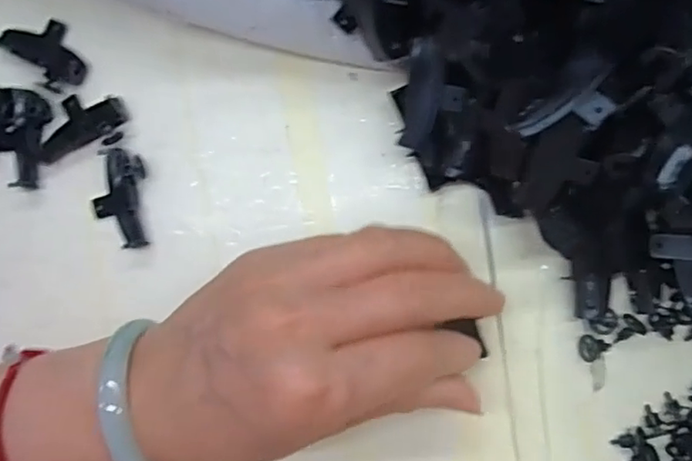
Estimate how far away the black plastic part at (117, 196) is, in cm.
25.6
